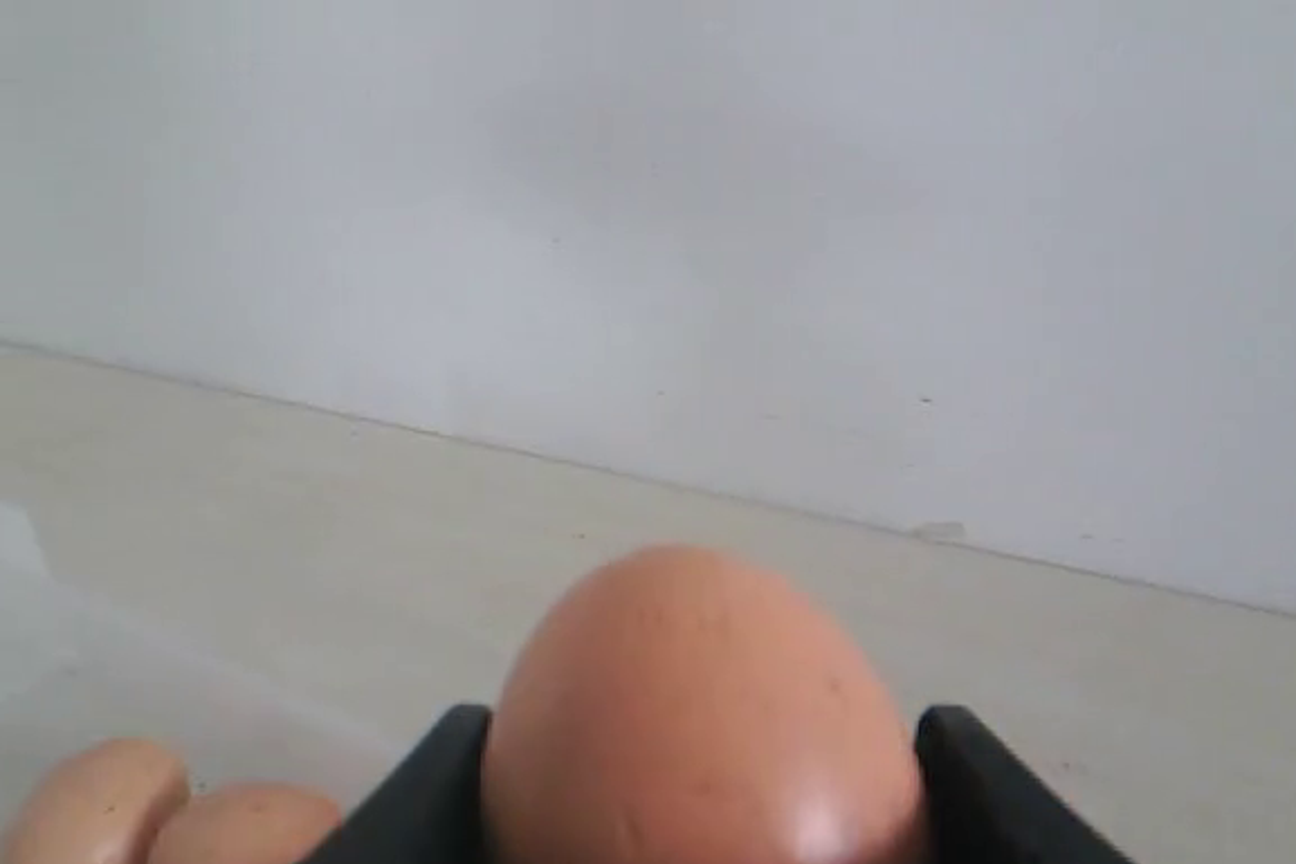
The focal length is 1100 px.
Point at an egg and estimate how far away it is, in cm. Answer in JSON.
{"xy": [706, 835], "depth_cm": 8.4}
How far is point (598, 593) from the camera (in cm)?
10.3
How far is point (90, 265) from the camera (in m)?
0.602
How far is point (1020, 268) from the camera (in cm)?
40.6
